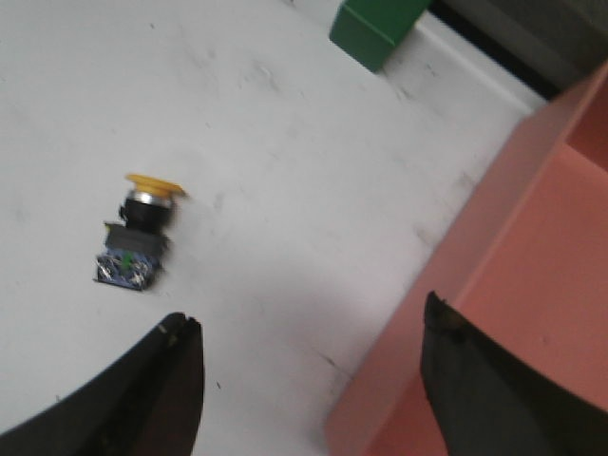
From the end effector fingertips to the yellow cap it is 222 mm.
